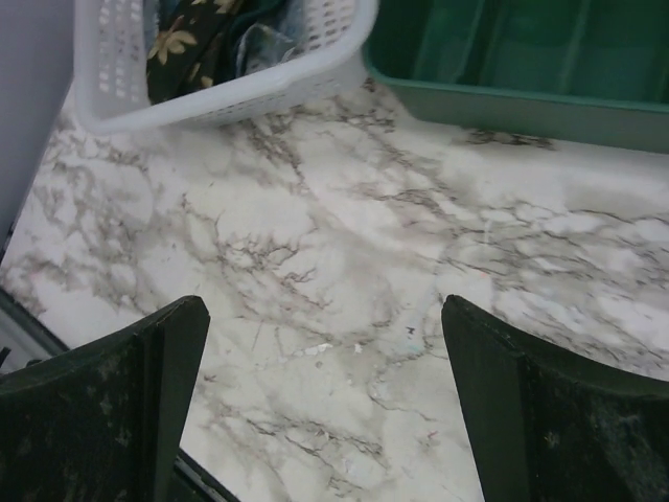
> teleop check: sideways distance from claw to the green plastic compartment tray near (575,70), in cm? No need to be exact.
17 right
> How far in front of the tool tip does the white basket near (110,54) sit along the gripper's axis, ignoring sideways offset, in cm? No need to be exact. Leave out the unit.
29
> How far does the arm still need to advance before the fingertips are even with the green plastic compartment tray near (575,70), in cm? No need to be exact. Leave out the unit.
20
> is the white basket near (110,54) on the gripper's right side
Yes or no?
no
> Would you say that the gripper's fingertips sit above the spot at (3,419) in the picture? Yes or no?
yes
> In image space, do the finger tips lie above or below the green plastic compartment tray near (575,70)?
below
